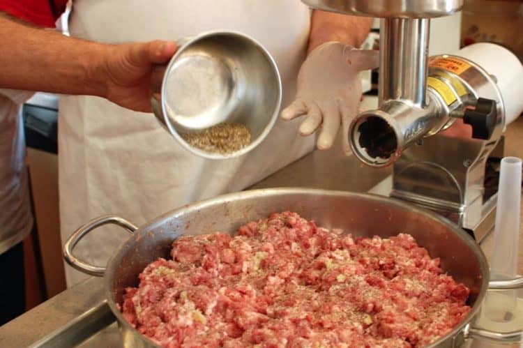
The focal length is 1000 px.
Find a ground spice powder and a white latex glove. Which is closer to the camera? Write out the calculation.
Ground spice powder: at (220, 138), depth ≈ 109.6 cm
White latex glove: at (330, 91), depth ≈ 122.6 cm
Comparison: 109.6 < 122.6
Closer to the camera: ground spice powder
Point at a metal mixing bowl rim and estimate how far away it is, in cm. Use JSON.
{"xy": [268, 123], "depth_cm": 109.4}
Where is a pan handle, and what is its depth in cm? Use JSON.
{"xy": [85, 231], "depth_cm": 109.5}
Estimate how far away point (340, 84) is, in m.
1.225
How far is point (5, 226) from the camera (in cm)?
144.9
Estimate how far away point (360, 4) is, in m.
0.991
